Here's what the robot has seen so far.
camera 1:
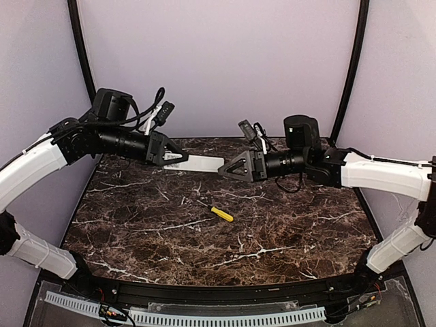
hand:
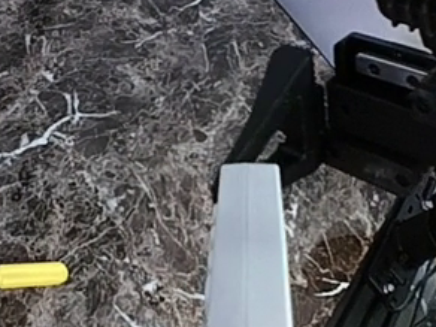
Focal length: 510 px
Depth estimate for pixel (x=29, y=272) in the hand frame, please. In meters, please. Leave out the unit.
0.367
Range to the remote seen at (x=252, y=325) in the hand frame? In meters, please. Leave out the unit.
0.109
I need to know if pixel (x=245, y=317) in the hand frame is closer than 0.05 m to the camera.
no
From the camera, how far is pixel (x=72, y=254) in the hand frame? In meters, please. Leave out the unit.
0.410
